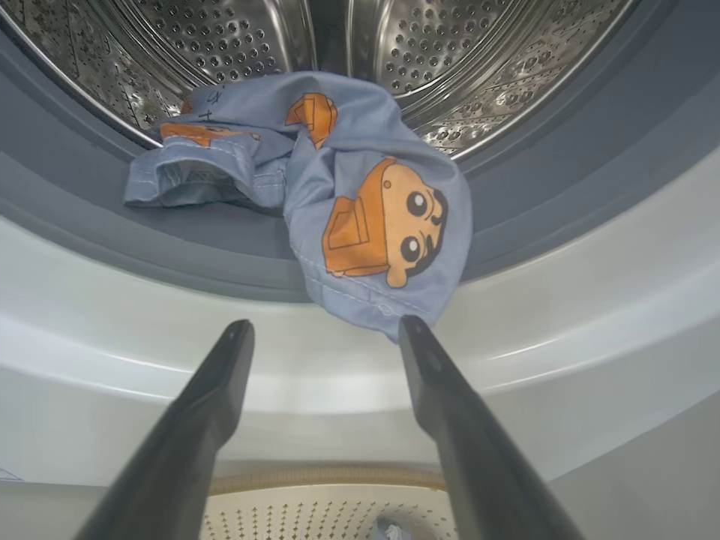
The estimated depth of the grey-blue rubber gasket at (45, 202) from the camera is 5 inches.
As the crow flies, the point at (220, 61) to the point at (11, 51) is 13 inches.
The distance between the lens and the point at (220, 61) is 17 inches.
From the camera's viewpoint, the closer of the point at (571, 148) and the point at (214, 72) is the point at (571, 148).
Looking through the camera, the point at (73, 117) is about 6 inches away.
The direct distance between the point at (577, 174) and the grey-blue rubber gasket at (45, 202) works out to 8 inches.
Of the point at (577, 174) and the point at (40, 181), the more distant from the viewpoint is the point at (577, 174).
The point at (11, 51) sits 6 inches from the camera.
